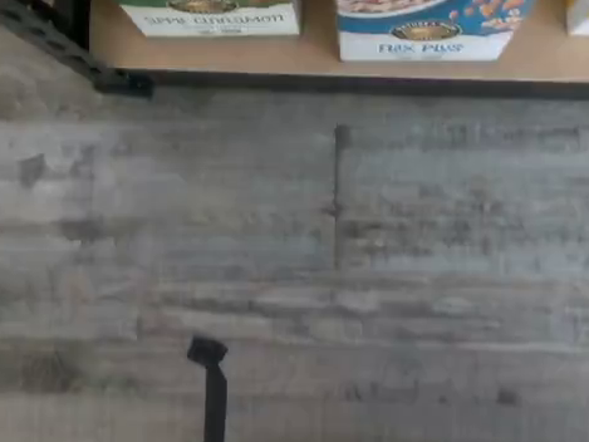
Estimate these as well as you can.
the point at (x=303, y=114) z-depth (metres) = 0.696
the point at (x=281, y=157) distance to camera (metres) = 0.696
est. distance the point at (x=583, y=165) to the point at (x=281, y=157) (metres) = 0.272
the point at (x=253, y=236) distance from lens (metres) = 0.695
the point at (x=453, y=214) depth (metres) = 0.677
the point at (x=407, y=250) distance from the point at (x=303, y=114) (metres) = 0.157
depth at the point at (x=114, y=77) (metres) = 0.644
